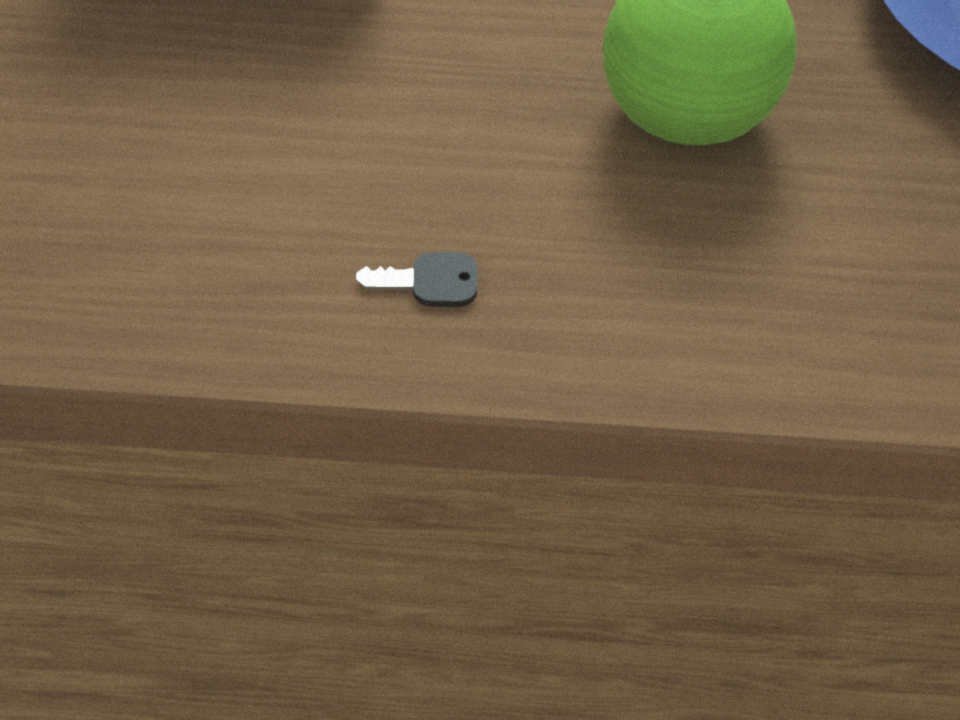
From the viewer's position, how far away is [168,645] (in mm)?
1227

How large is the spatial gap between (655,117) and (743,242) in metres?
0.053

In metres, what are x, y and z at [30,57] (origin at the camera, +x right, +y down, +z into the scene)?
(-0.173, -0.116, 0.513)

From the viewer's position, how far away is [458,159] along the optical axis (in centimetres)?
48.5

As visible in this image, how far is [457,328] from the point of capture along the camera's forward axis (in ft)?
1.433

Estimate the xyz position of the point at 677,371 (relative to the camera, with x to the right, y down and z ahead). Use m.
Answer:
(0.063, 0.004, 0.428)

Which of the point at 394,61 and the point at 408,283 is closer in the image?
the point at 408,283

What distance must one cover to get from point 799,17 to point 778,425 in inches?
8.01

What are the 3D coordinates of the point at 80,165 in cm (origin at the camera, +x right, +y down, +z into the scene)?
(-14.3, -7.0, 47.8)

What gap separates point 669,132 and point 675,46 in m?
0.033

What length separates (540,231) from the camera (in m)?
0.464

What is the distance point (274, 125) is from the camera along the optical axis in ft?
1.618

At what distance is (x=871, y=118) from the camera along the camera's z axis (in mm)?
503

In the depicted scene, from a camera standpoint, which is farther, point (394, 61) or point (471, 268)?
point (394, 61)

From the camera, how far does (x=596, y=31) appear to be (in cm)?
53.0

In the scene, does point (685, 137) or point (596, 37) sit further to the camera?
point (596, 37)

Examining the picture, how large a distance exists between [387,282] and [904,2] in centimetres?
23.8

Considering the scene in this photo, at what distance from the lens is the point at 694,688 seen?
3.981ft

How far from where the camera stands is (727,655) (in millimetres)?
1234

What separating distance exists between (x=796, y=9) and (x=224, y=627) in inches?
34.62

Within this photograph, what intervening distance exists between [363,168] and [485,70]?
2.76 inches
